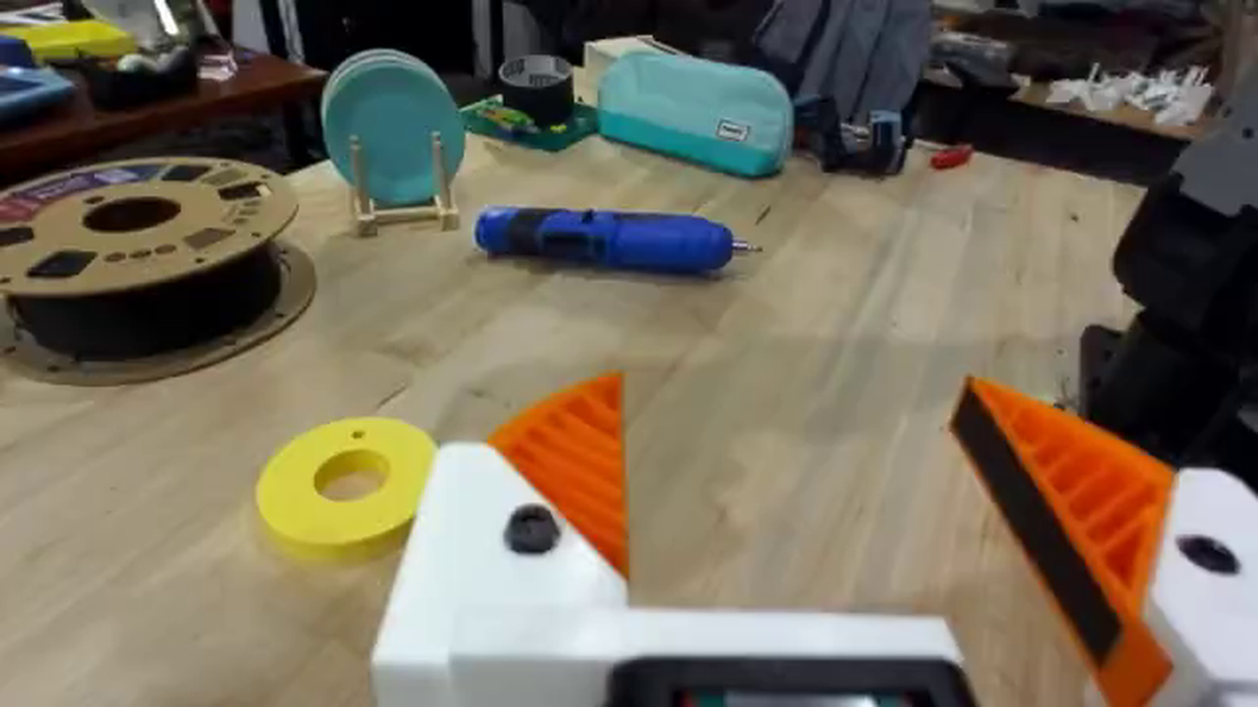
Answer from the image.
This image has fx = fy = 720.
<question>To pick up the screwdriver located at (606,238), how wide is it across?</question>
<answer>4.4 cm</answer>
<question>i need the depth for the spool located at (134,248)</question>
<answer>43.0 cm</answer>
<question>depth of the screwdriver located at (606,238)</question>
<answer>55.6 cm</answer>
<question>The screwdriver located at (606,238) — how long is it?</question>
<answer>20.8 cm</answer>
